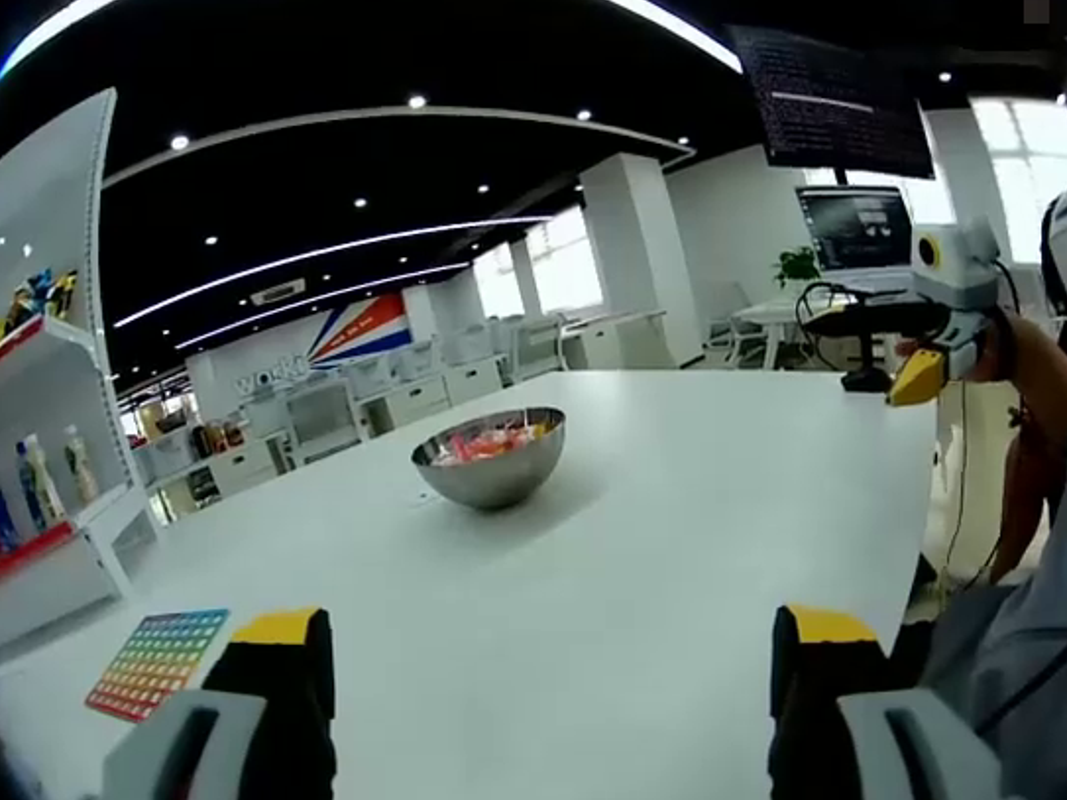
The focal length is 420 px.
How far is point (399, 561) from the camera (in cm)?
43.0
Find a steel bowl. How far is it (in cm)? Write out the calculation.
Location: (496, 482)
Edges: (424, 479), (563, 444)
Span in pixels = sqrt((563 - 424)^2 + (479 - 444)^2) = 143 px
True span: about 16.8 cm
Depth = focal length * true span / span in pixels = 420 * 16.8 / 143 = 49.3 cm
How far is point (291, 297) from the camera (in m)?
5.449
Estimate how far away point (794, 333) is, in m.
2.270
